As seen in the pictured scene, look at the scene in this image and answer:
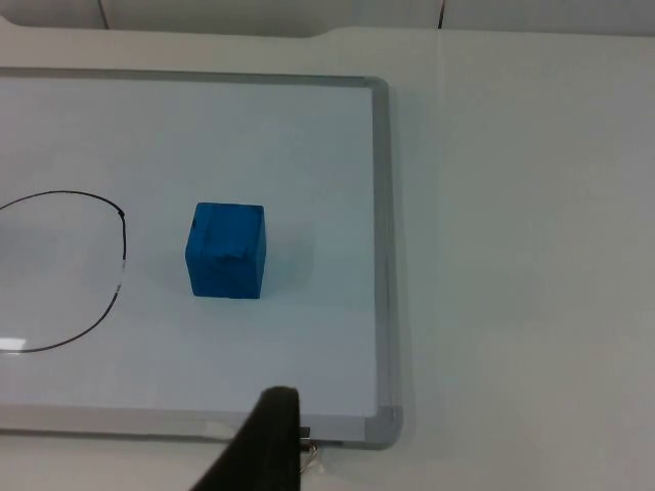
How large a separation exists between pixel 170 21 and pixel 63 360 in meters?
0.471

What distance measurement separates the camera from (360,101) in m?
0.614

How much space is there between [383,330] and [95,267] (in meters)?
0.226

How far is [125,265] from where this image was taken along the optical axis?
484mm

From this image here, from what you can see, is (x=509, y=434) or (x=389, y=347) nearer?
(x=509, y=434)

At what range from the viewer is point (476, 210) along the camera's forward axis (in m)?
0.529

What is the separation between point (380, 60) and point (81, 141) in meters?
0.316

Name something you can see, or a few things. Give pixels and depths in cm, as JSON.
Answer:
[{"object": "blue cube", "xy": [226, 249], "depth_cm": 42.7}]

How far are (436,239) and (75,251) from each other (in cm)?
28.8

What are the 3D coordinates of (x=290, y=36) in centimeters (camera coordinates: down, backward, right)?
(-27.1, -74.8, -4.3)

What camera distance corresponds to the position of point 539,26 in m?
0.725

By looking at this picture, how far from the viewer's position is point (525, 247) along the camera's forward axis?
50.3cm

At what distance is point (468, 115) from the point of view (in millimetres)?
612

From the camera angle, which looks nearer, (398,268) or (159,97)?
(398,268)

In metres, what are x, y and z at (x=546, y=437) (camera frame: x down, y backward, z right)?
(0.111, -0.401, 0.140)

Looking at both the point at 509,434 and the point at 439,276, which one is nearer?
the point at 509,434

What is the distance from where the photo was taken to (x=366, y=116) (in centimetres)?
59.9

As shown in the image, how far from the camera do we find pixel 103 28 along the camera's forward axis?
756mm
